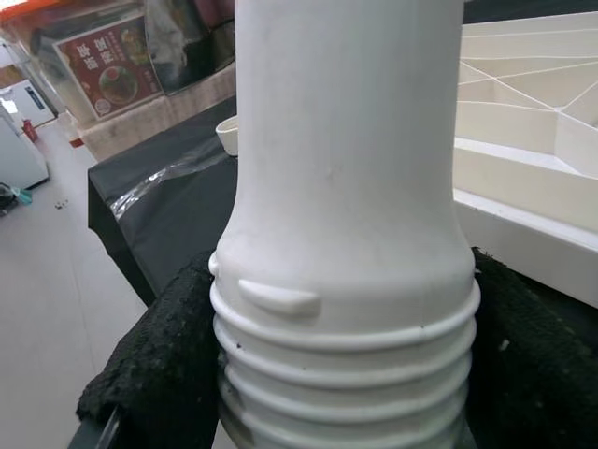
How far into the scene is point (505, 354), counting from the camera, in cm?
6.3 centimeters
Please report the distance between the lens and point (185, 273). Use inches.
2.9 inches
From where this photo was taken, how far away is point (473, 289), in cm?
6.7 centimeters
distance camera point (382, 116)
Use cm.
5.7 centimeters
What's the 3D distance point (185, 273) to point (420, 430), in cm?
5.0 centimeters
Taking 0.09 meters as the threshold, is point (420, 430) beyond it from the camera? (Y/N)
N
